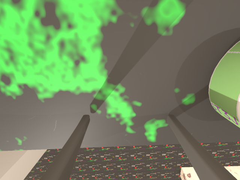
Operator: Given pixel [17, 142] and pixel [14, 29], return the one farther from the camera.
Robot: pixel [17, 142]
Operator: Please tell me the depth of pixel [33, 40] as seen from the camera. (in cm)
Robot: 9.1 centimetres
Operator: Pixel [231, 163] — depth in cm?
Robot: 130.7 centimetres
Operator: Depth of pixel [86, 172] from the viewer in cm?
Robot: 149.9 centimetres
